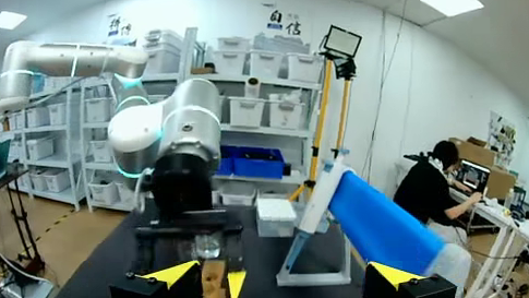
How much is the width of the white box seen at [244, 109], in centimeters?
25.1 cm
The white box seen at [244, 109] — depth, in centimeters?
170.9 cm
